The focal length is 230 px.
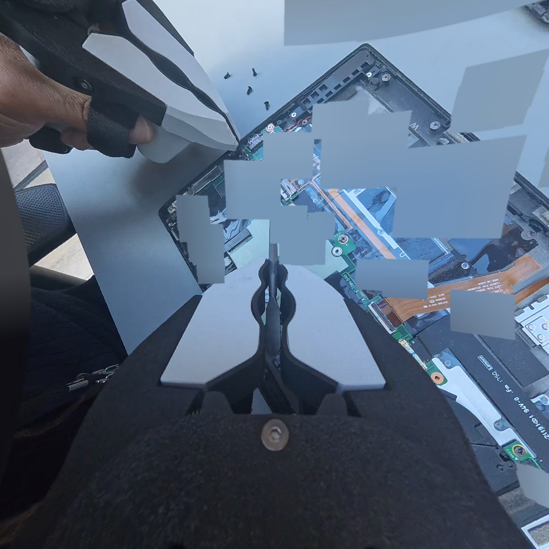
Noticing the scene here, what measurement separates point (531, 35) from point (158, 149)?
0.269m

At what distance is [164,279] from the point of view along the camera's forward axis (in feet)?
0.666

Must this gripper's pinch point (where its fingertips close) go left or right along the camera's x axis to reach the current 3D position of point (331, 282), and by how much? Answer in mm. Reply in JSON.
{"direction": "right", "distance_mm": 39}

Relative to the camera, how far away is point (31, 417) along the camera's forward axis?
17.7 centimetres

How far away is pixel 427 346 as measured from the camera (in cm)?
14.1

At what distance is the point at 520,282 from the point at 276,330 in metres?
0.148

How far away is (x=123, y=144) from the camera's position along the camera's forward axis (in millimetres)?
149

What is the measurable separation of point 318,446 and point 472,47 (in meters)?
0.265

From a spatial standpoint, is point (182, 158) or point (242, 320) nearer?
point (242, 320)

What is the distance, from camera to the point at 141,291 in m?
0.207

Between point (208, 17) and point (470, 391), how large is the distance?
0.381m

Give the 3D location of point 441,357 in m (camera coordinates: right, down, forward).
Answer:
(0.101, 0.050, 0.138)

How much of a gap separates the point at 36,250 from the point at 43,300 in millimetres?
56

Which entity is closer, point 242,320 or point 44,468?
point 242,320

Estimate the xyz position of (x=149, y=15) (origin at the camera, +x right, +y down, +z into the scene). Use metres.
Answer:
(-0.077, -0.160, 0.142)

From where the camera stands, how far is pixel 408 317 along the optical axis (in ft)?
0.476

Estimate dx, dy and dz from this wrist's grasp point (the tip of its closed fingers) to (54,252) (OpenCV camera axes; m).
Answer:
(-1.233, -0.116, 1.147)

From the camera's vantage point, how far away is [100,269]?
0.222 m

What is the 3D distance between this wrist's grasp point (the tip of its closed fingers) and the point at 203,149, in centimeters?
14.0

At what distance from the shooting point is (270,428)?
5.2cm

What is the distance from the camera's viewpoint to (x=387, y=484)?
0.043m

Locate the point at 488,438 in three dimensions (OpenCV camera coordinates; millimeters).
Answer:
(116, 89, 125)

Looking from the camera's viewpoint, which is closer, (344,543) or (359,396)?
(344,543)

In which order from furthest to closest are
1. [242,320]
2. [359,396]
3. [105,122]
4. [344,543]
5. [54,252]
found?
[54,252], [105,122], [242,320], [359,396], [344,543]

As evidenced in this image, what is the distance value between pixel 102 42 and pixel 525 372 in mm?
287

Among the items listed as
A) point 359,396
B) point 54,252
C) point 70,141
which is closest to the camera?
point 359,396

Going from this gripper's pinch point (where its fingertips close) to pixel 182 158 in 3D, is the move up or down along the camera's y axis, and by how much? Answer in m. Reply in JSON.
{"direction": "up", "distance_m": 0.099}
